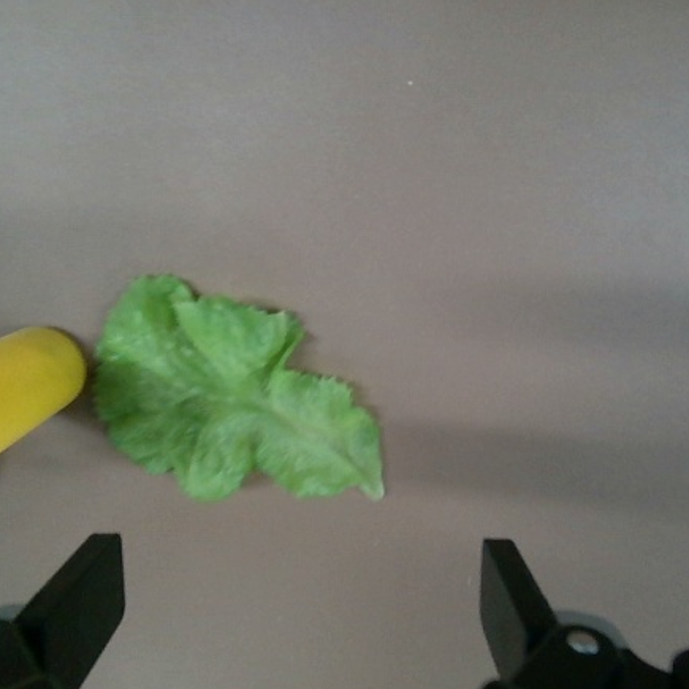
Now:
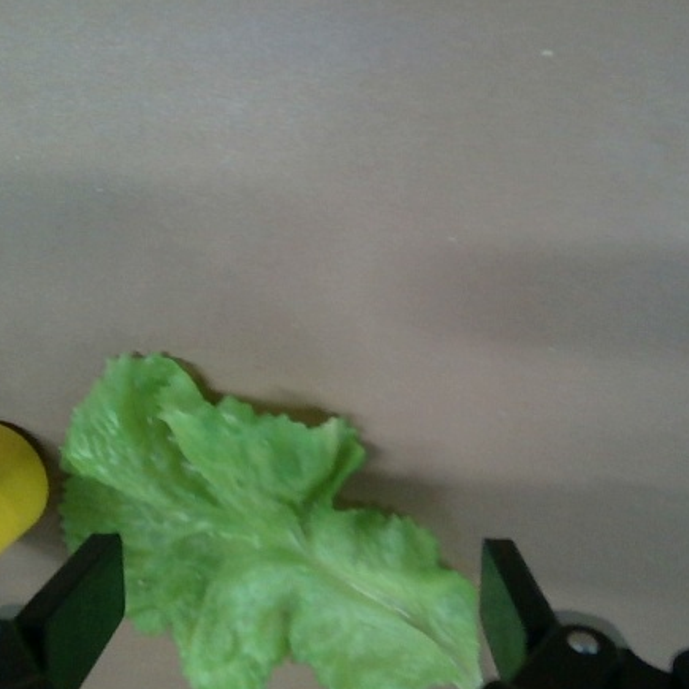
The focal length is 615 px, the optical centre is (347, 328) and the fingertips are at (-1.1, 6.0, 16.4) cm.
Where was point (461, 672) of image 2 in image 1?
[369, 484]
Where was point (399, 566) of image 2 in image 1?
[327, 413]
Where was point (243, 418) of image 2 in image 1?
[226, 306]
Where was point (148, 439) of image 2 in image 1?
[160, 330]
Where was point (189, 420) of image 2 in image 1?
[191, 307]
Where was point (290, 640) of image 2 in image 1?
[256, 458]
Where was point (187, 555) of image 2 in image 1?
[185, 414]
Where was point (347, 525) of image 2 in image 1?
[293, 384]
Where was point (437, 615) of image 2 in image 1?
[353, 447]
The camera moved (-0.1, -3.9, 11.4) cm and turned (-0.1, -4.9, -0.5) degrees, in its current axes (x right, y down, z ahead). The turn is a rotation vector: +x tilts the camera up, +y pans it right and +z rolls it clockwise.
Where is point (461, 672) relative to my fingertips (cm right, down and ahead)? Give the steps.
Match in image 1: (369, 484)
Lens distortion: small
Corrected for the turn = (369, 484) rotated by (0.1, 4.9, 0.5) degrees = (421, 484)
Parallax in y = 484 - 672 = -188 px
Pixels from centre = 484 - 328 = 156 px
Depth = (focal length · move down - pixels from centre · move ahead) / parallax = (615 · (-3.9) - 156 · 11.4) / (-188) = (-2398.5 - 1778.4) / (-188) = -4176.9 / (-188) = 22.2 cm
Right of the camera = (x - centre x) · depth / focal length = (461 - 347) · 22.2 / 615 = 4.1 cm
Down from the camera = (y - centre y) · depth / focal length = (672 - 328) · 22.2 / 615 = 12.4 cm
Offset = (right, down, depth) - fingertips = (4.1, 12.4, 22.2) - (-1.1, 6.0, 16.4) = (5.2, 6.4, 5.8) cm
Between the fingers? no
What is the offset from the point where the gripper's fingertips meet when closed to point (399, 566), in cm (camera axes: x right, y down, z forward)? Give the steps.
Match in image 1: (327, 413)
Lens distortion: small
Corrected for the turn = (327, 413) rotated by (0.1, 4.9, 0.5) degrees = (379, 412)
Parallax in y = 412 - 566 = -154 px
Pixels from centre = 412 - 328 = 84 px
Depth = (focal length · move down - pixels from centre · move ahead) / parallax = (615 · (-3.9) - 84 · 11.4) / (-154) = (-2398.5 - 957.6) / (-154) = -3356.1 / (-154) = 21.8 cm
Right of the camera = (x - centre x) · depth / focal length = (399 - 347) · 21.8 / 615 = 1.8 cm
Down from the camera = (y - centre y) · depth / focal length = (566 - 328) · 21.8 / 615 = 8.4 cm
Offset = (right, down, depth) - fingertips = (1.8, 8.4, 21.8) - (-1.1, 6.0, 16.4) = (2.9, 2.4, 5.4) cm
Between the fingers? no
